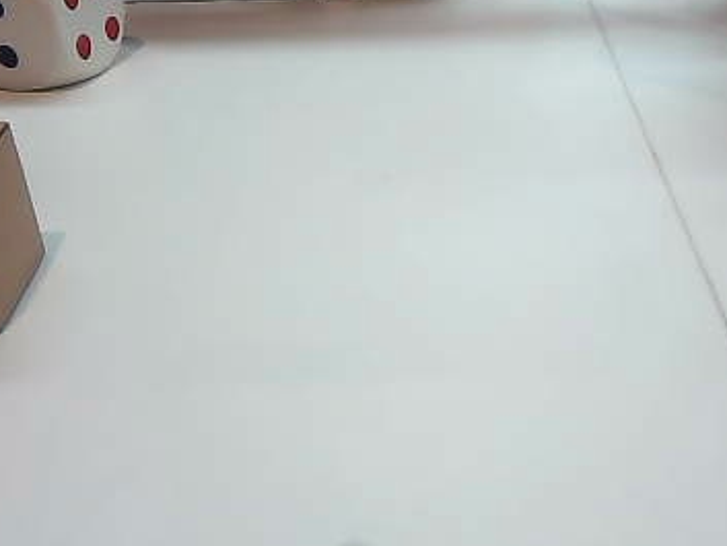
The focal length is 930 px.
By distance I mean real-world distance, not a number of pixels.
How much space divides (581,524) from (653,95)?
1.099ft

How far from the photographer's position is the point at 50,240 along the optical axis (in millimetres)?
454

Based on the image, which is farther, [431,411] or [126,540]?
[431,411]

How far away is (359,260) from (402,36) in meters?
0.294

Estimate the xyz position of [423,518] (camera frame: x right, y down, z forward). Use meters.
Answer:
(0.019, 0.075, 0.295)

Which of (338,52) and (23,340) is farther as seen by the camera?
(338,52)

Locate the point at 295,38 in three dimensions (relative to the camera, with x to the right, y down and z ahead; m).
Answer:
(-0.049, -0.170, 0.671)

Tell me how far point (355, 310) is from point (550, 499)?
0.124 m

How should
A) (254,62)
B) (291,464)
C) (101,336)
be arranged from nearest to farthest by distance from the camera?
1. (291,464)
2. (101,336)
3. (254,62)

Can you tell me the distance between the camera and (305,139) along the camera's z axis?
1.738 feet

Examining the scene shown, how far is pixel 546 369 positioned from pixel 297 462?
3.85 inches

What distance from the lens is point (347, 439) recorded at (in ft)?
1.073

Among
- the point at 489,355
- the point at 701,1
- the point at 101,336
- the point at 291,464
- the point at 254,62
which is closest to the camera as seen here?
the point at 291,464

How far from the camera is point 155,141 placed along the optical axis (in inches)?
21.28

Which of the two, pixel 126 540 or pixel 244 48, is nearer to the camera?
pixel 126 540

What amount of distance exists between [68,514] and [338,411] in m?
0.092

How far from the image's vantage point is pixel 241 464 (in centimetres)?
32.1

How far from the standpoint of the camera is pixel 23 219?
423 mm

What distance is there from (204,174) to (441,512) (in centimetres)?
26.3

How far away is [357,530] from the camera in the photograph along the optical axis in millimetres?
294

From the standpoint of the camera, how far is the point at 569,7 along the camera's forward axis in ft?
2.275

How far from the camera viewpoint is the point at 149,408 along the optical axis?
13.74 inches

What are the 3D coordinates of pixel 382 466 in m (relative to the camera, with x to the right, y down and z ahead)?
(0.006, 0.063, 0.314)
